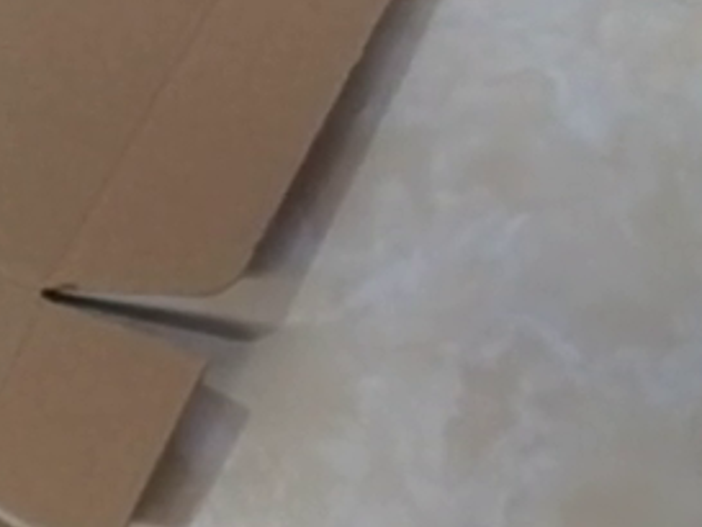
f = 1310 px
Now find how far the point at (644, 194) is from the point at (194, 271). Answer in cm.

12.4cm

Tell me how far into the scene the point at (248, 284) sits, measured from the camera. Answer in cm.

35.2cm

Depth of the point at (644, 194) from the viewer (cm)?

35.5cm

